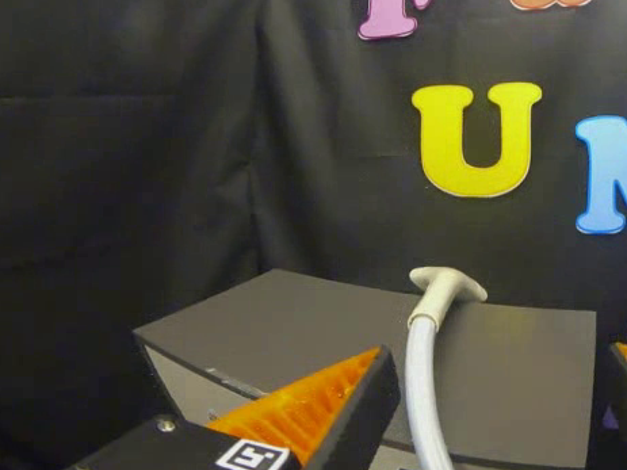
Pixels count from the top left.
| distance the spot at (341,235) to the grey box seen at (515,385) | 813 millimetres. |
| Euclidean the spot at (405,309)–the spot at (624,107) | 704 millimetres. |
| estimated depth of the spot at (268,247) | 1271 millimetres. |
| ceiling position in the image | Not in view. |
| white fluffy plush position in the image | Can't see any white fluffy plush. |
